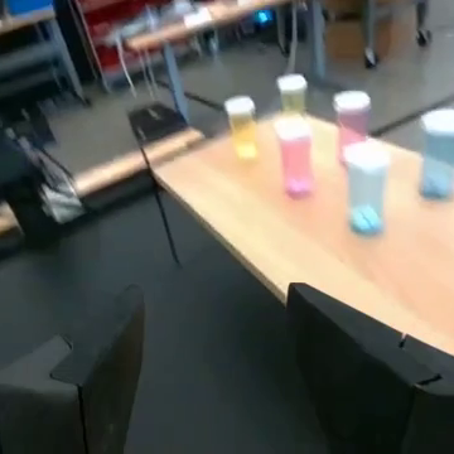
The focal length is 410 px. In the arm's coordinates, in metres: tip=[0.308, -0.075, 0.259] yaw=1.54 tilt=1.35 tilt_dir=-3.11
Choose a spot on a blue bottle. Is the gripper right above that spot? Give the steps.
Blue bottle: pixel (447, 124)
Where the gripper would land: below the image
Offset right in the image: about 0.166 m
Offset up in the image: about 0.192 m
Image right, in the arm's axes = (cos(yaw), sin(yaw)) = (cos(1.54), sin(1.54)) = (0.031, 1.000)
Image up, in the arm's axes = (-sin(yaw), cos(yaw)) = (-1.000, 0.031)
Move = offset right * image right + offset up * image up = 0.166 * (0.031, 1.000) + 0.192 * (-1.000, 0.031) = (-0.187, 0.172) m
New position = tip + move = (0.308, -0.075) + (-0.187, 0.172) = (0.121, 0.097) m
Length of the move = sqrt((-0.187)^2 + 0.172^2) = 0.254 m
Lined up (within 0.02 m)? 0.254 >= 0.02, so no
